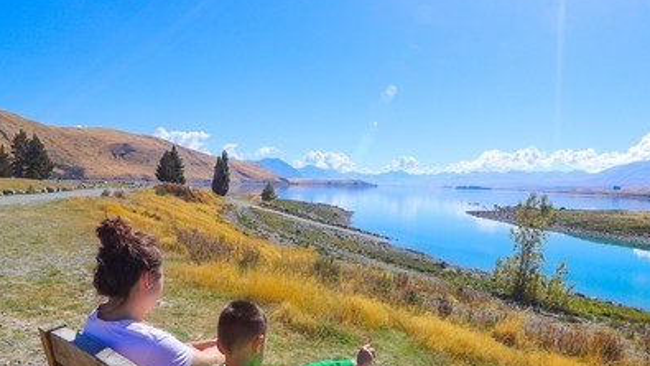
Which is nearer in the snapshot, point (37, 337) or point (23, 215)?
point (37, 337)

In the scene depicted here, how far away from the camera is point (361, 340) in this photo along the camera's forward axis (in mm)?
7651

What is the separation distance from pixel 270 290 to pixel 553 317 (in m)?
19.0

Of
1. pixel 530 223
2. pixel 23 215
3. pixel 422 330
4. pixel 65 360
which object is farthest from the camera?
pixel 530 223

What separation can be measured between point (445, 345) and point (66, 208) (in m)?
20.2

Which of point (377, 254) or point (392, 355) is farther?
point (377, 254)

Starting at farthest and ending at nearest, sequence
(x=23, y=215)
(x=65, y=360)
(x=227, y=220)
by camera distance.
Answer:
(x=227, y=220), (x=23, y=215), (x=65, y=360)

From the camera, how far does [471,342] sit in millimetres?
8122

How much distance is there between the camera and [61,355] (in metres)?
2.34

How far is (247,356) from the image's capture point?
7.72 feet

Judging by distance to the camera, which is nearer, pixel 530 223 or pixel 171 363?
pixel 171 363

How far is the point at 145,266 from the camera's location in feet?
8.07

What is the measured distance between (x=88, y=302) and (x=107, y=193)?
2830 cm

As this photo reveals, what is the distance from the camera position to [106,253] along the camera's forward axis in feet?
7.88

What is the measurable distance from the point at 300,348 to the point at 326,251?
2741 centimetres

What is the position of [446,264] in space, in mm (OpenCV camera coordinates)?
(11500, 7868, 45328)

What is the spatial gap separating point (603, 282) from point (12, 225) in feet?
158

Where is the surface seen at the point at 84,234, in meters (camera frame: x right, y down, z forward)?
(-7.63, 1.69, 15.13)

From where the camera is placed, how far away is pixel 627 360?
9898 mm

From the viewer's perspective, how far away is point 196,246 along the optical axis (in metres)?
14.6

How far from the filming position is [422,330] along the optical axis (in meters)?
8.40

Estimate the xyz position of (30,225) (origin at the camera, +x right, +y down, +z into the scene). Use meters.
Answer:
(-10.09, 1.49, 16.34)

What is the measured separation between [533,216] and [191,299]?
21529 mm
